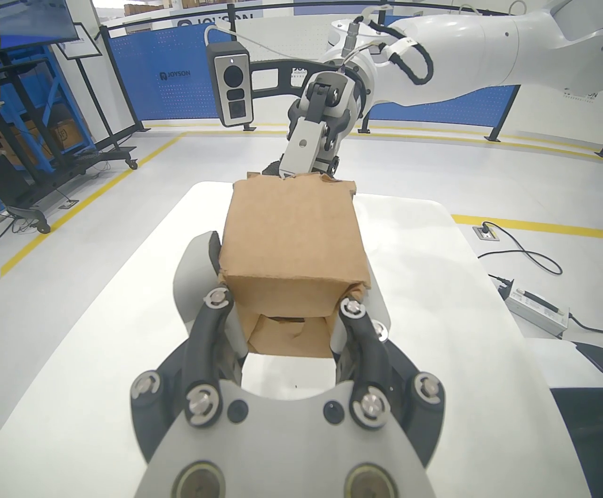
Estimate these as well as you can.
Less than 20 centimeters between the lens and the carton at <292, 236>? (Y/N) Y.
Which is the far one, point <94, 207> or point <191, 85>? Reply in plain English. I'd go with point <191, 85>.
depth from camera for point <82, 338>
Reply in plain English. It's about 27.2 centimeters away.
What depth does the camera see point <514, 253> at? Reply in plain English. About 120.3 centimeters from the camera.
Hey, which is nearer the camera, point <486, 340> or point <384, 120>? Reply in plain English. Pretty sure it's point <486, 340>.
